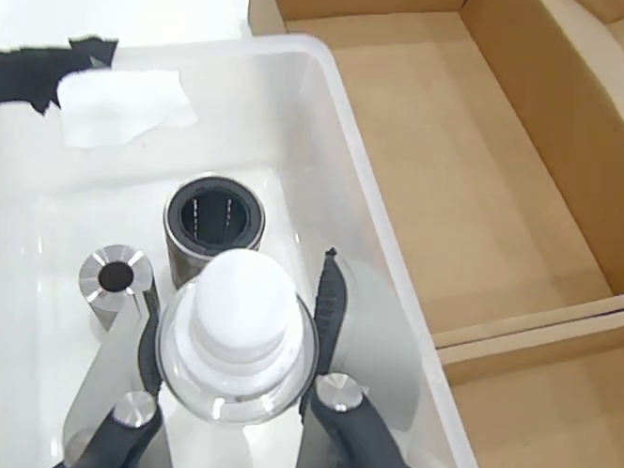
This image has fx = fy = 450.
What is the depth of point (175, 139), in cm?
28.0
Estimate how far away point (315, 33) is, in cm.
38.0
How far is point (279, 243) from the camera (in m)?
0.303
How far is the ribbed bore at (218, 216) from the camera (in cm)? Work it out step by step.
True span ≈ 5.1 cm
Edges: (166, 242), (256, 198)
Span in the image = √((256 − 166)² + (242 − 198)²) = 100 px
Depth = focal length × true span ÷ span in the image = 450 × 5.1 ÷ 100 = 22.9 cm
